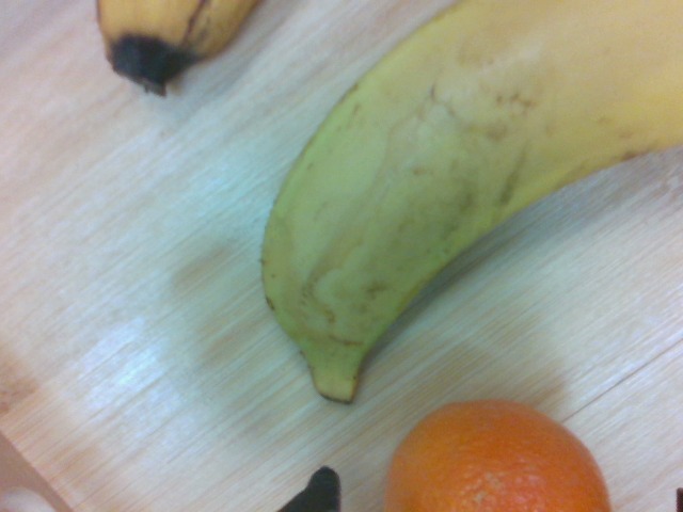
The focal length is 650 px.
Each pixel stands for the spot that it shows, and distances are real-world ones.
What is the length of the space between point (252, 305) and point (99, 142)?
2.03 inches

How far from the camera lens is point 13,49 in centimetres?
14.5

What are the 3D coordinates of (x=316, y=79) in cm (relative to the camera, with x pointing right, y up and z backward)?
(-0.6, 3.9, -14.8)

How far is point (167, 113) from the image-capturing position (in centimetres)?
14.8

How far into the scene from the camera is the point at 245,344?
0.523 ft

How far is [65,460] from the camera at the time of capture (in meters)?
0.161

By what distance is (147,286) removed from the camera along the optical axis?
156 mm

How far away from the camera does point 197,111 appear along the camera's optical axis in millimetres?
148

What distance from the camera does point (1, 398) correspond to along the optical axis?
0.519 feet

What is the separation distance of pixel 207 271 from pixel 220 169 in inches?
0.98

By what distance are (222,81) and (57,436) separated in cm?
9.5

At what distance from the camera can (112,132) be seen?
0.149m

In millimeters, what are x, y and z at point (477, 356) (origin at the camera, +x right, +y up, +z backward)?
(34, -27, -162)

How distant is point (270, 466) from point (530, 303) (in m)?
0.077

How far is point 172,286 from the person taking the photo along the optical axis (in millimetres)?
156

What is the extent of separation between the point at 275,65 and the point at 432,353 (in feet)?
0.259

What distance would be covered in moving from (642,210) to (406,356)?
6.7cm

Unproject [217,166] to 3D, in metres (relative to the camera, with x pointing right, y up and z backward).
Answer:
(-0.029, 0.019, -0.151)
